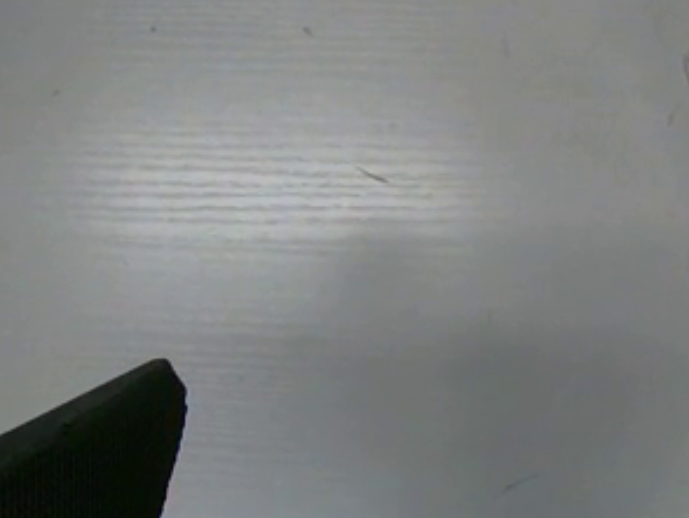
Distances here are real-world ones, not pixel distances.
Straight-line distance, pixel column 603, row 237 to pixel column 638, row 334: 3.9 cm.
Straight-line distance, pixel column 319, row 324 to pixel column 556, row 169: 10.5 cm.
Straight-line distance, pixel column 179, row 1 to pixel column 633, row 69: 16.9 cm.
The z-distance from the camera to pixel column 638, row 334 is 34.0 cm.
